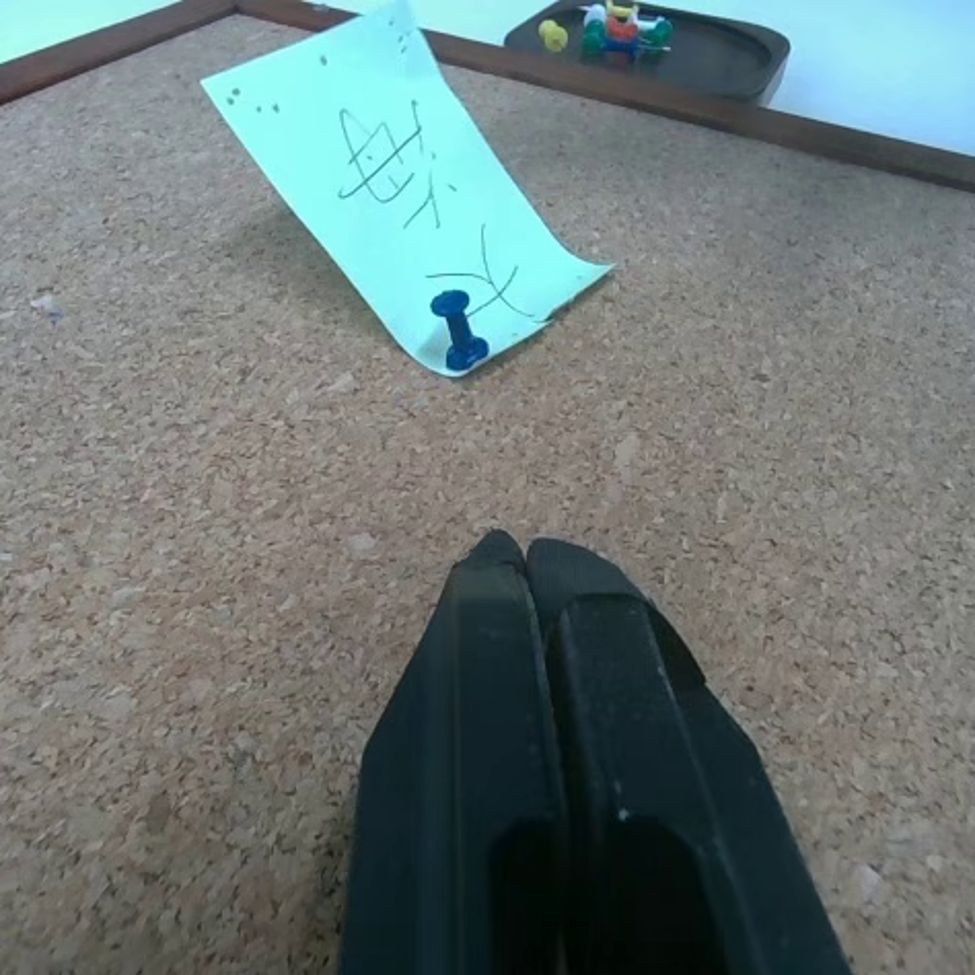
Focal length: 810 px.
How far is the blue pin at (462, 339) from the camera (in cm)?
14.4
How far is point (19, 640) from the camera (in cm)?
10.0
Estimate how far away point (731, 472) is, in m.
0.129
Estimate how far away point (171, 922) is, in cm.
8.0
